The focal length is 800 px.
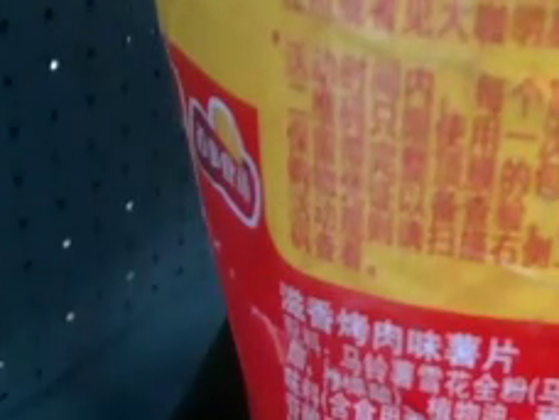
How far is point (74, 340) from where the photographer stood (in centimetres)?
46.7

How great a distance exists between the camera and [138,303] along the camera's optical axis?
50.7 cm

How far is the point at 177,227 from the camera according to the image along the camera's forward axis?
1.693 ft

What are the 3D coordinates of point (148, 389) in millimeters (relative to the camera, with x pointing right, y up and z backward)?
(-74, -103, -469)

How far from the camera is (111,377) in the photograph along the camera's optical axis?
1.553ft

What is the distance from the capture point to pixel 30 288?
0.42 metres

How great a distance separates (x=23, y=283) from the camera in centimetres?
41.8

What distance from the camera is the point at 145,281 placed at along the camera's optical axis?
50.7cm

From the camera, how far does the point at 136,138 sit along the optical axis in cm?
45.4

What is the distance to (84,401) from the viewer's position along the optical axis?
1.489ft
